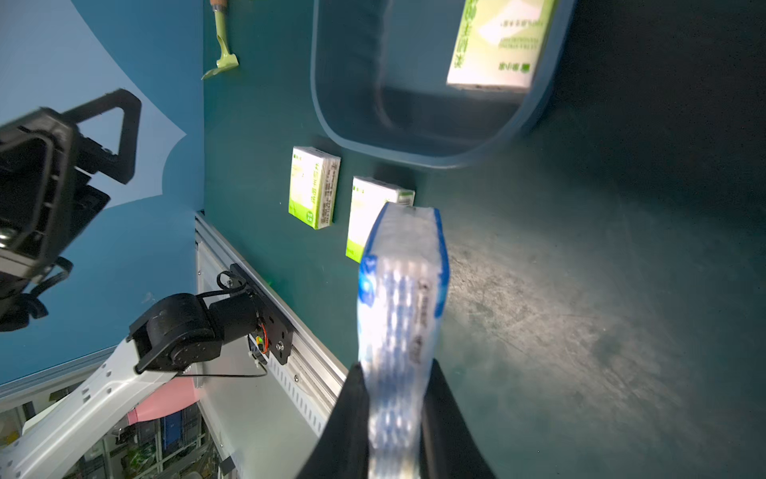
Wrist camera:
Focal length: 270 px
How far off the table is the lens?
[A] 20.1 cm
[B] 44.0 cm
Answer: A
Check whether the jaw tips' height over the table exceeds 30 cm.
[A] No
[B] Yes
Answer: A
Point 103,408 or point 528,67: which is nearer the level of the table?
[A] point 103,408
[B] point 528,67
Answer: B
